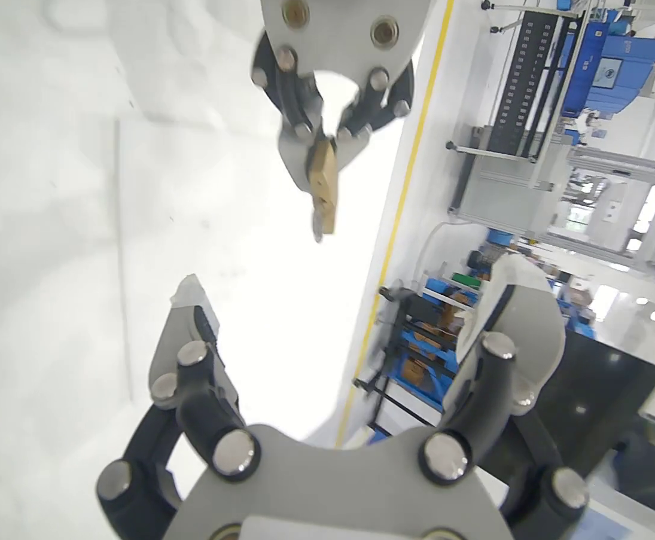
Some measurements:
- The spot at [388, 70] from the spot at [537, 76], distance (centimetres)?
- 268.4 centimetres
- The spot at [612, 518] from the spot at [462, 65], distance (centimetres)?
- 406.8 centimetres
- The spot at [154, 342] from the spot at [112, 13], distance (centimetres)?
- 29.4 centimetres
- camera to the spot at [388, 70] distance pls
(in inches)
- 5.1 inches
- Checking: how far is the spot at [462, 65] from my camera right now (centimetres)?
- 208.3 centimetres
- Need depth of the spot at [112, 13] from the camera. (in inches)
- 7.0 inches
